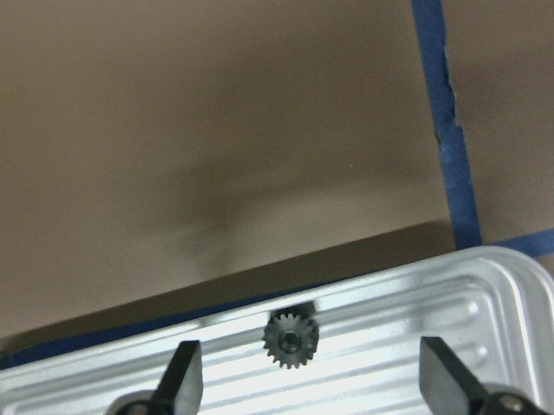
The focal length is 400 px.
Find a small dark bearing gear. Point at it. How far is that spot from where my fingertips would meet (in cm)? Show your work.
Where the fingertips would meet: at (308, 352), depth ≈ 16.0 cm
Small dark bearing gear: at (291, 335), depth ≈ 15.8 cm
Ahead = object depth - fingertip depth = 15.8 - 16.0 = -0.2 cm
Right of the fingertips ≈ -0.7 cm
Down from the fingertips ≈ -0.7 cm
Total distance = sqrt(ahead^2 + right^2 + down^2) = sqrt((-0.2)^2 + (-0.7)^2 + (-0.7)^2) = 1.0 cm
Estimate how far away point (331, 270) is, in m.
0.165
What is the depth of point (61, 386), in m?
0.179
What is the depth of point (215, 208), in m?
0.163
